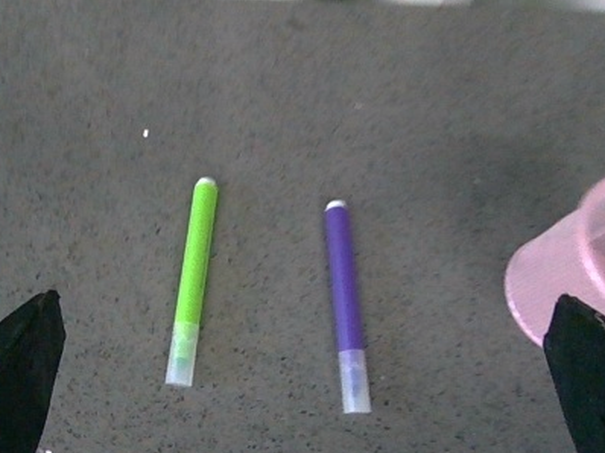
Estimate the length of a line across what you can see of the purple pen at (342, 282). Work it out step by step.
Real size ≈ 13.1 cm
Endpoints: (334, 201), (357, 412)
Size in the image = √((357 - 334)² + (412 - 201)²) = 212 px
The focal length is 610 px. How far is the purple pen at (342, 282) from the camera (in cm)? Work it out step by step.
Depth = focal length × real size / size in the image = 610 × 13.1 / 212 = 37.7 cm
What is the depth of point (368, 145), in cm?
43.2
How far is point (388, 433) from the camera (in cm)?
34.6
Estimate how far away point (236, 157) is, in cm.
42.2
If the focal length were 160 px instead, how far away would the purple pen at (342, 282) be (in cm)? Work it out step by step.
Depth = focal length × real size / size in the image = 160 × 13.1 / 212 = 9.9 cm
